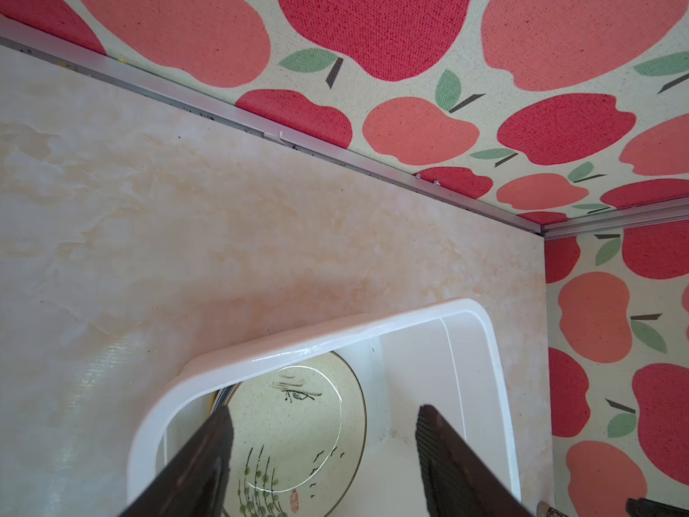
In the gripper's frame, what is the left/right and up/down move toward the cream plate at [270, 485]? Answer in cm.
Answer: Move 6.2 cm to the left and 26.8 cm down.
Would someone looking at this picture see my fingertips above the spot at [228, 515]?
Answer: Yes.
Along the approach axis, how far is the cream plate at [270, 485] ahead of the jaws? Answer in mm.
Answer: Close to 113 mm.
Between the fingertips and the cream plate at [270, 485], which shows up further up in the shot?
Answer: In the shot, the fingertips appear further up.
